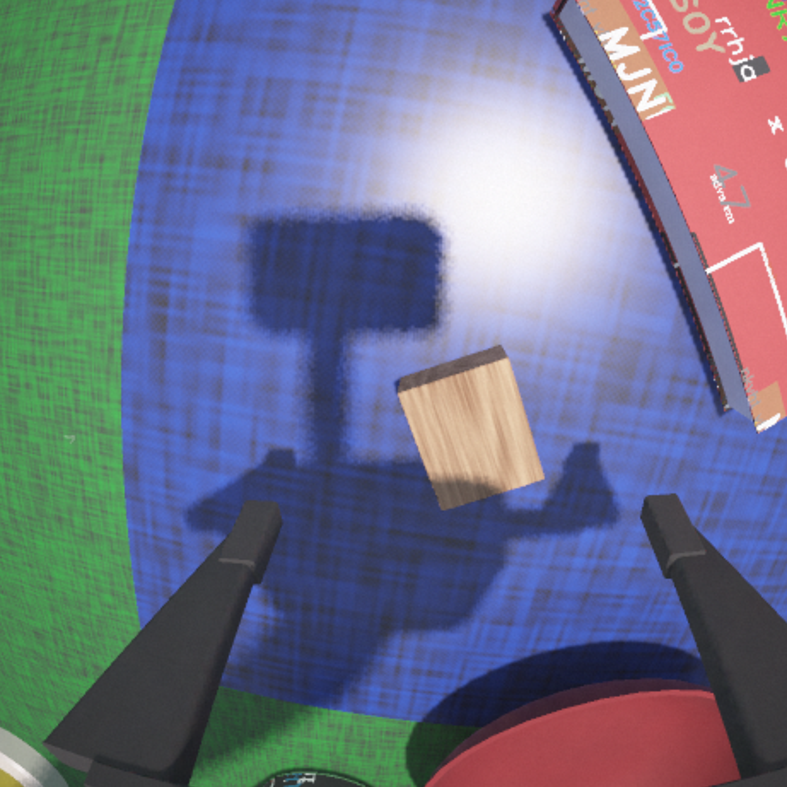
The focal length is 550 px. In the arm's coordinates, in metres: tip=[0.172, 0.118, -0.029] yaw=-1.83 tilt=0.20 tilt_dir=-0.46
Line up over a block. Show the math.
Block: at (470, 427)
Going straight down, the gripper lands at: (456, 465)
Gap right in the image ≈ 0.005 m
Gap up in the image ≈ 0.013 m
Image right, in the arm's axes = (cos(yaw), sin(yaw)) = (cos(-1.83), sin(-1.83)) = (-0.256, -0.967)
Image up, in the arm's axes = (-sin(yaw), cos(yaw)) = (0.967, -0.256)
Move = gap right · image right + gap up · image up = 0.005 · (-0.256, -0.967) + 0.013 · (0.967, -0.256) = (0.011, -0.008) m
Target = tip + move = (0.172, 0.118) + (0.011, -0.008) = (0.183, 0.110) m
Distance to move = √(0.011² + (-0.008)²) = 0.014 m
Already lined up (within 0.02 m)? 0.014 < 0.02, so yes
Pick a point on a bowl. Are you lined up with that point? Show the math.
Bowl: at (600, 741)
Going straight down, the gripper lands at: (456, 465)
Gap right in the image ≈ 0.071 m
Gap up in the image ≈ -0.169 m
Image right, in the arm's axes = (cos(yaw), sin(yaw)) = (cos(-1.83), sin(-1.83)) = (-0.256, -0.967)
Image up, in the arm's axes = (-sin(yaw), cos(yaw)) = (0.967, -0.256)
Move = gap right · image right + gap up · image up = 0.071 · (-0.256, -0.967) + (-0.169) · (0.967, -0.256) = (-0.182, -0.025) m
Target = tip + move = (0.172, 0.118) + (-0.182, -0.025) = (-0.010, 0.093) m
Distance to move = √((-0.182)² + (-0.025)²) = 0.184 m
Lined up (within 0.02 m)? 0.184 ≥ 0.02, so no
